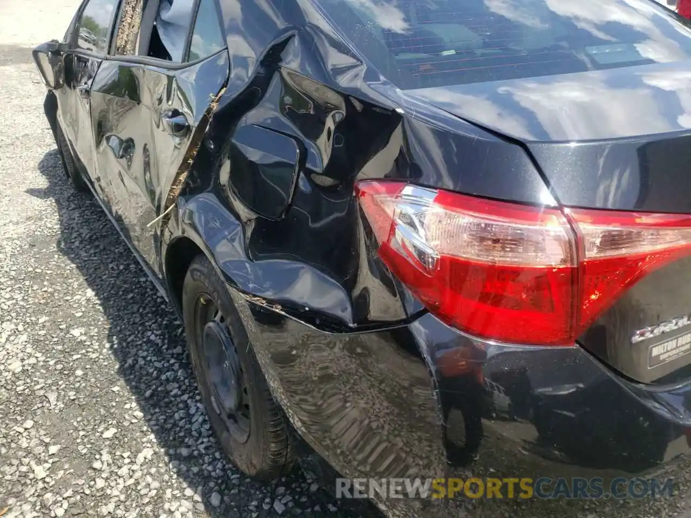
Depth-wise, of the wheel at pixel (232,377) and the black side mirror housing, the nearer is the wheel.
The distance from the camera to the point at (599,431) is 1.69 metres.
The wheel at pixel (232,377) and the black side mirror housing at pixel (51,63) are 1.92 metres apart.
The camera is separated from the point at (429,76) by 1.91 metres.
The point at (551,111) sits 1.75 metres from the camera.
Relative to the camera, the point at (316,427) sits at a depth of 1.99 metres.
